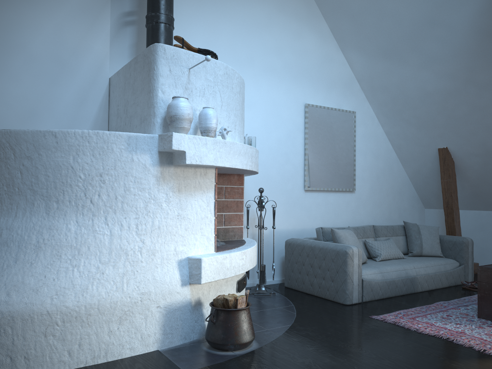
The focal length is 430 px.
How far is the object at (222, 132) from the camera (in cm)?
356.3
